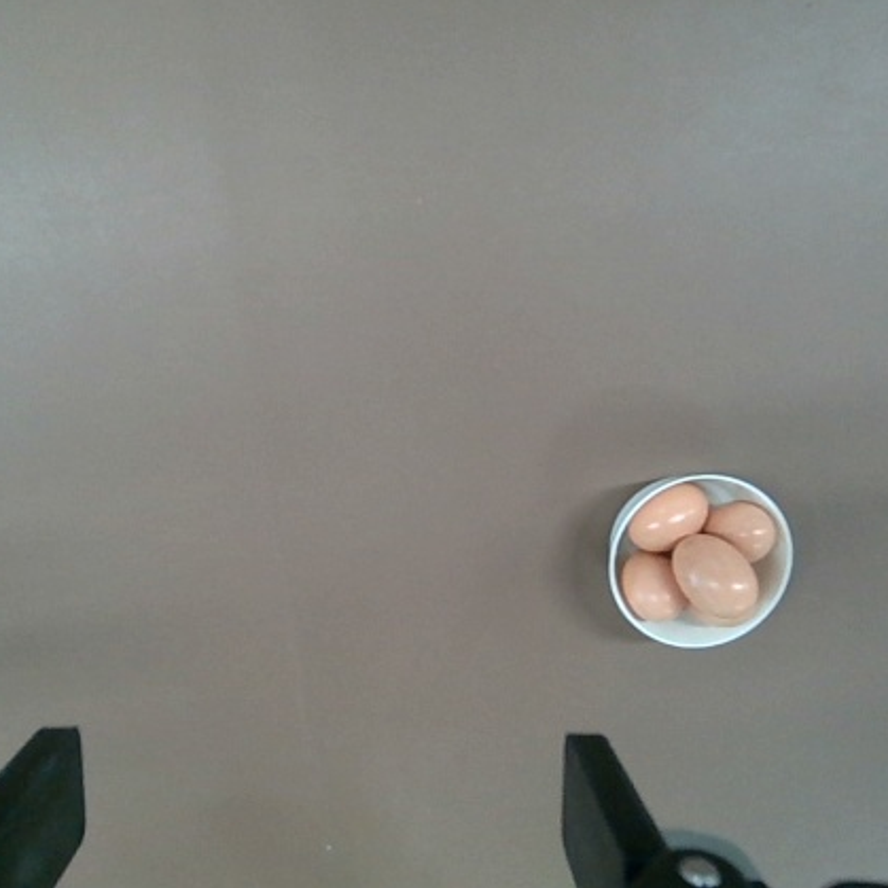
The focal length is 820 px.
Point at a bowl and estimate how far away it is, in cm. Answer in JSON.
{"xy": [725, 490], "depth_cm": 54.6}
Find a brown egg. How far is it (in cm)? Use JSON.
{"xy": [672, 513], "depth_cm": 53.0}
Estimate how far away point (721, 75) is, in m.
0.511
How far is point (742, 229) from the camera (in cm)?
53.0
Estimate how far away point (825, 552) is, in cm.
57.4
